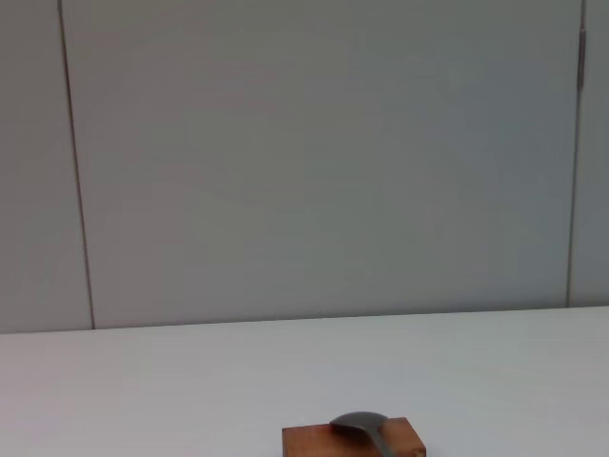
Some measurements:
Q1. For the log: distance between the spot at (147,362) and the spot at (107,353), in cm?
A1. 3.9 centimeters.

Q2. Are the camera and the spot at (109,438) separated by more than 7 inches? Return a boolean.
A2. True

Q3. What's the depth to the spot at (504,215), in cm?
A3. 48.2 centimeters.

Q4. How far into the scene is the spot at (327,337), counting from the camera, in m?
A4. 0.440 meters.

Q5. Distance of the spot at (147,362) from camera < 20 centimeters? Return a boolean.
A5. False

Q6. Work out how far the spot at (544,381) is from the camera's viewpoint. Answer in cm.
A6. 35.7 centimeters.

